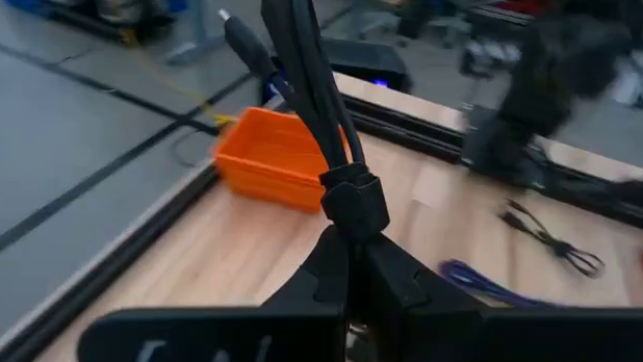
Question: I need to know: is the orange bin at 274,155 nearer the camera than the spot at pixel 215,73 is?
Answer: Yes.

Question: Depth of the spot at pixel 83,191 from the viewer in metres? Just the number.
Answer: 1.50

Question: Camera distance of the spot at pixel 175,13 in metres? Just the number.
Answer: 2.91

